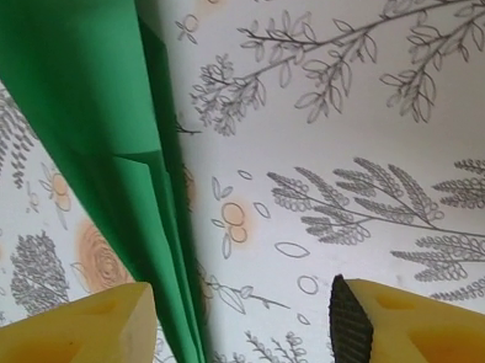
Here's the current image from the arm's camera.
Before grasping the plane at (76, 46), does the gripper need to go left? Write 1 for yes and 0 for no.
1
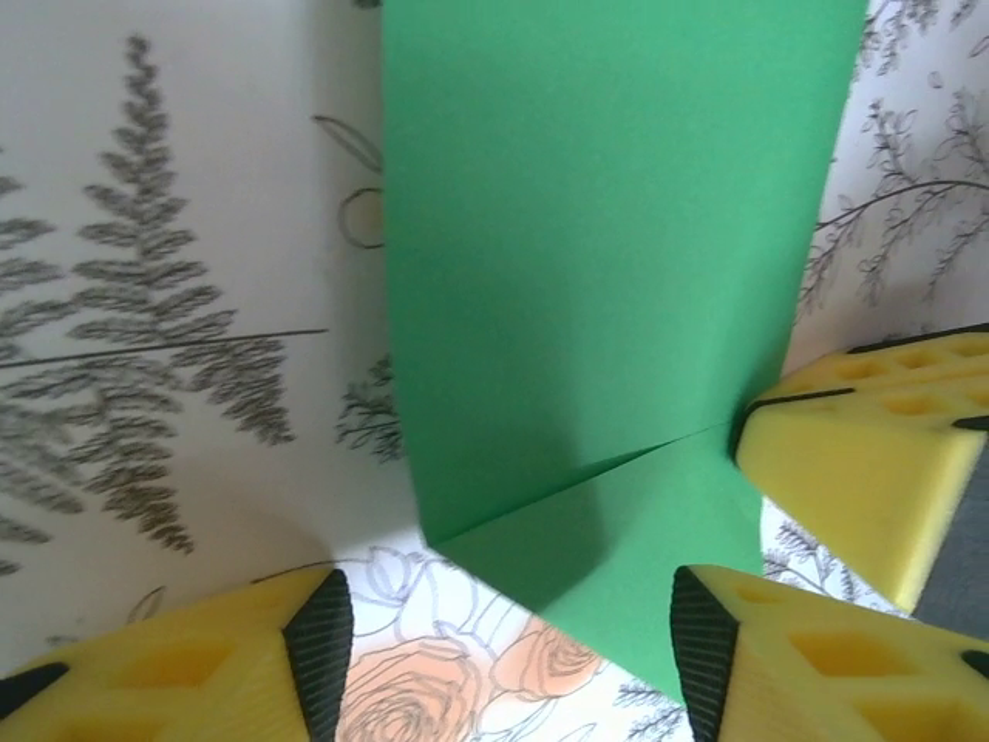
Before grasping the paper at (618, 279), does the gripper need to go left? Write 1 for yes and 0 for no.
0
